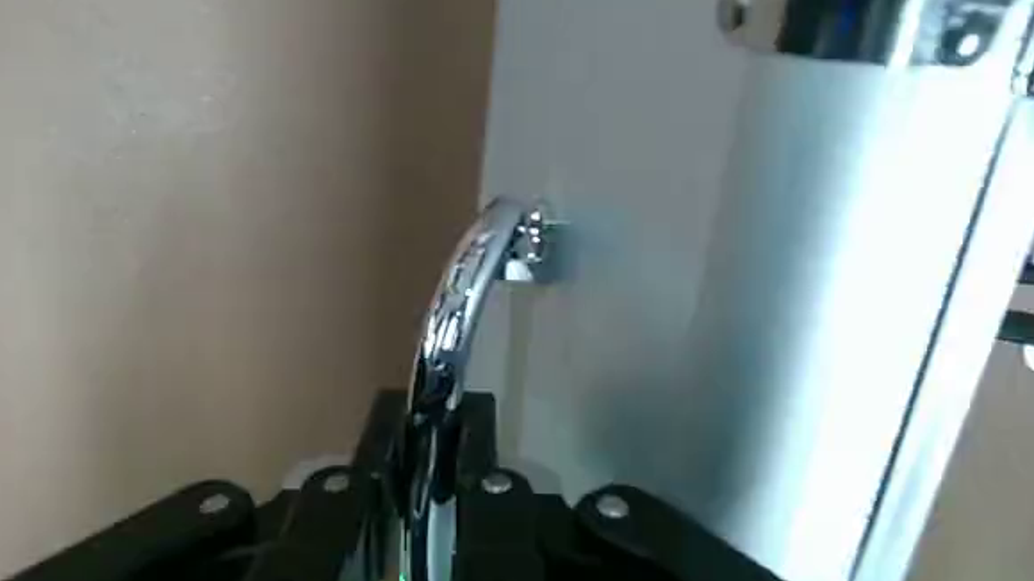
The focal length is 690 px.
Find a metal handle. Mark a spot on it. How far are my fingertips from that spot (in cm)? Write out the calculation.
Where the fingertips would meet: pixel (437, 428), depth ≈ 15.6 cm
Metal handle: pixel (503, 243), depth ≈ 16.0 cm
Ahead = object depth - fingertip depth = 16.0 - 15.6 = 0.4 cm
Right of the fingertips ≈ 1.5 cm
Down from the fingertips ≈ -4.2 cm
Distance = √(ahead² + right² + down²) = √(0.4² + 1.5² + (-4.2)²) = 4.5 cm
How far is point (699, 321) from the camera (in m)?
0.139
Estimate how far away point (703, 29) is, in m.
0.133
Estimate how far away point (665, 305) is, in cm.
14.9
